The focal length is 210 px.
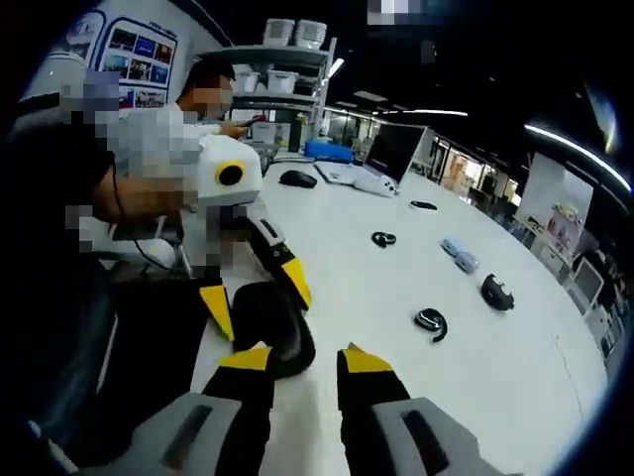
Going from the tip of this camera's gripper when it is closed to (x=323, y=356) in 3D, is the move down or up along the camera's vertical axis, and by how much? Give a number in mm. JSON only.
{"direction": "down", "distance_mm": 32}

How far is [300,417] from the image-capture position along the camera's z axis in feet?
0.363

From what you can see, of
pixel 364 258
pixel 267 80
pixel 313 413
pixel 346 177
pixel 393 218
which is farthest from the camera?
pixel 267 80

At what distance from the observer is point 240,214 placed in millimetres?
211

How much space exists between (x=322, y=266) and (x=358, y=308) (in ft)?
0.248

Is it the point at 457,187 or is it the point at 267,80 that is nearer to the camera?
the point at 267,80

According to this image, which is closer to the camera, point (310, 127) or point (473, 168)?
point (310, 127)

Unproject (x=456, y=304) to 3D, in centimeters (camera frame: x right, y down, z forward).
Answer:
(20.1, 7.4, 22.9)

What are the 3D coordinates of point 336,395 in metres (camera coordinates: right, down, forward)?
(0.020, 0.108, 0.129)

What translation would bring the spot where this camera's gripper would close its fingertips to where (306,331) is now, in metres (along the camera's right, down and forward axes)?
(-0.013, 0.005, 0.021)

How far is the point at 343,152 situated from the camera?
1068 mm

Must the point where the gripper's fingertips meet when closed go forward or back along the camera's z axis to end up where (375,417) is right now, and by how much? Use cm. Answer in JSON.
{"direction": "back", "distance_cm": 7.7}

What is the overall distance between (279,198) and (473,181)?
251.38 inches

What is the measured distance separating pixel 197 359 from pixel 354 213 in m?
0.387

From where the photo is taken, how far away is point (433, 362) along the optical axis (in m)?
0.156

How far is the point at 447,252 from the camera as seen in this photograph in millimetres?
357

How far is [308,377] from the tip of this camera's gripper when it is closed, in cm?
4.4

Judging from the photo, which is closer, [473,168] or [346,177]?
[346,177]

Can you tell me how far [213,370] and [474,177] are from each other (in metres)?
6.686

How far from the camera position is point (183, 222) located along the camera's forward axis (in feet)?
0.567

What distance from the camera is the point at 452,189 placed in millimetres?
4879

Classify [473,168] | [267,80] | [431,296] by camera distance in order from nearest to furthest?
[431,296] → [267,80] → [473,168]

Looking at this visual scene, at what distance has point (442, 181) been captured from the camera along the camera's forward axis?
5043 millimetres

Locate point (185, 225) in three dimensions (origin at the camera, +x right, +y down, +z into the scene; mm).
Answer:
(-116, -24, 172)

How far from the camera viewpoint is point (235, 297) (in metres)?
0.176

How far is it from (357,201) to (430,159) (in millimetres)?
6250

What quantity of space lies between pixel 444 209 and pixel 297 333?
2.449 ft
